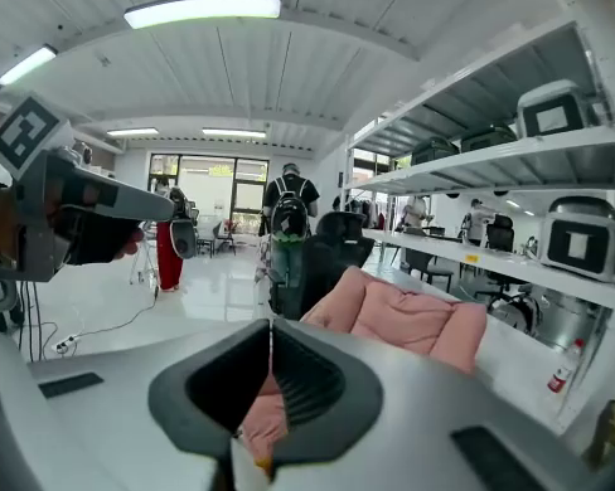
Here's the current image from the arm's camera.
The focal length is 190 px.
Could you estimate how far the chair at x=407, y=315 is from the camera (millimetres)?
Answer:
Maybe 719mm.
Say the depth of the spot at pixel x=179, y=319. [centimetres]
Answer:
Approximately 150.1cm.
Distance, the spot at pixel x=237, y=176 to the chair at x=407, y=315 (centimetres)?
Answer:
Straight line: 440.9cm.
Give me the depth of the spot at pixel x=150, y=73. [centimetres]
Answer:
134.0cm from the camera.
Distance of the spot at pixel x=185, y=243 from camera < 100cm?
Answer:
no
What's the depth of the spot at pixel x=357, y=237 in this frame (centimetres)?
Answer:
It's roughly 110.3cm from the lens.
